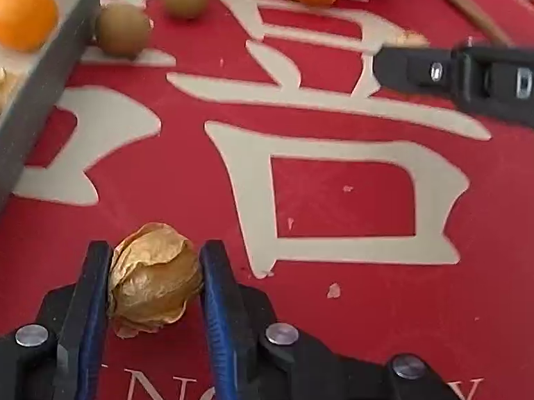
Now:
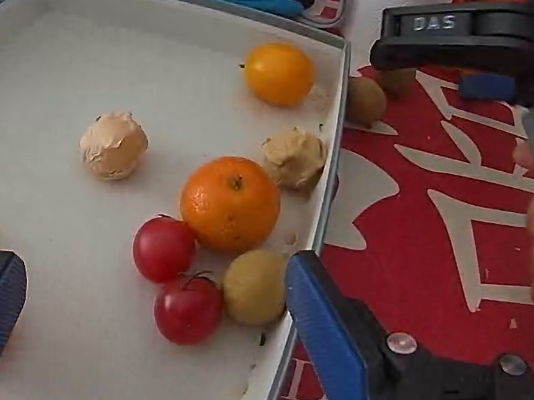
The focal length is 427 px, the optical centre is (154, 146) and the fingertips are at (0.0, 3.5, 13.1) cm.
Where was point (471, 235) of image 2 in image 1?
[268, 176]
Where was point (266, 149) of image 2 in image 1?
out of view
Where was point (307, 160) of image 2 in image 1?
[2, 104]
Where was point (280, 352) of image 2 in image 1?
out of view
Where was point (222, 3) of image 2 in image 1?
out of view
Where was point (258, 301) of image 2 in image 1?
out of view
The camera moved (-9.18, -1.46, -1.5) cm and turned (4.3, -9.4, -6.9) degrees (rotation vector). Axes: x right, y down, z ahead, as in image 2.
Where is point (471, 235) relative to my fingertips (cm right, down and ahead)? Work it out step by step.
In image 1: (268, 176)
Lens distortion: too large to triangulate
Depth ≈ 17.0 cm
Right of the camera ≈ 16.1 cm
Down from the camera ≈ 4.5 cm
Offset = (right, down, depth) − fingertips = (16.1, 4.5, 17.0) − (0.0, 3.5, 13.1) = (16.1, 1.0, 3.9) cm
Between the fingers? no
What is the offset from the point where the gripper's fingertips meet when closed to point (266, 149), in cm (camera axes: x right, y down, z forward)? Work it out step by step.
In image 1: out of view, so can't triangulate
Depth ≈ 18.4 cm
Right of the camera = (x − centre x) × depth ÷ focal length = (266 − 154) × 18.4 ÷ 427 = 4.8 cm
Down from the camera = (y − centre y) × depth ÷ focal length = (149 − 146) × 18.4 ÷ 427 = 0.1 cm
Offset = (right, down, depth) − fingertips = (4.8, 0.1, 18.4) − (0.0, 3.5, 13.1) = (4.8, -3.4, 5.3) cm
Between the fingers? no
